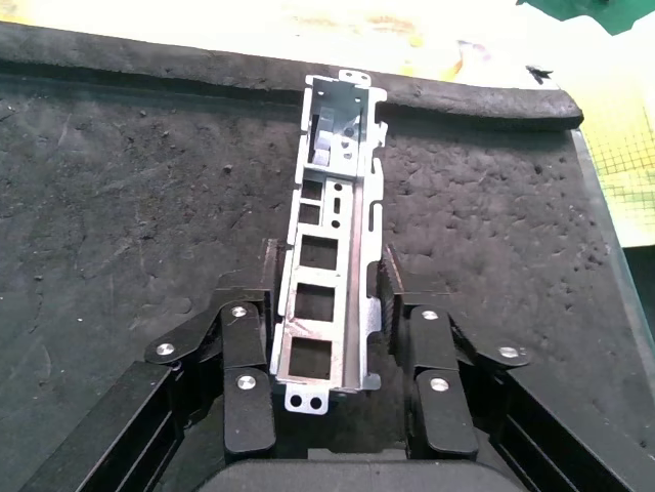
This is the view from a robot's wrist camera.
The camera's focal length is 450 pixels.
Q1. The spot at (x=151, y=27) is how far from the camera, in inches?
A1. About 8.2 in.

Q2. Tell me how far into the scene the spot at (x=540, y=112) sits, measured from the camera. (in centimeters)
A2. About 23.0 cm.

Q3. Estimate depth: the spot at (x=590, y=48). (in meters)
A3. About 0.335 m.

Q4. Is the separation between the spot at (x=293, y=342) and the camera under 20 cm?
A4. Yep.

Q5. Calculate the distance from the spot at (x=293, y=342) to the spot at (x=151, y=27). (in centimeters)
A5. About 16.3 cm.

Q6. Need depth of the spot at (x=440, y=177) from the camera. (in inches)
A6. About 8.2 in.

